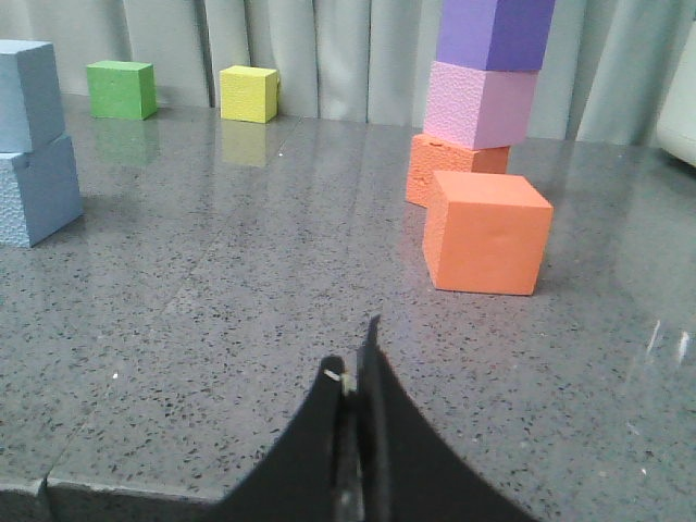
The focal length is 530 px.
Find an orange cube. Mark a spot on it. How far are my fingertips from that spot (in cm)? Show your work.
Where the fingertips would meet: at (358, 395), depth ≈ 11.7 cm
Orange cube: at (489, 220), depth ≈ 31.6 cm
Ahead = object depth - fingertip depth = 31.6 - 11.7 = 19.9 cm
Right of the fingertips ≈ 8.3 cm
Down from the fingertips ≈ -4.8 cm
Distance = √(ahead² + right² + down²) = √(19.9² + 8.3² + (-4.8)²) = 22.1 cm
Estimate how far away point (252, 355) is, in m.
0.265
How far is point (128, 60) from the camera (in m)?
0.748
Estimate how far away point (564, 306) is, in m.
0.331
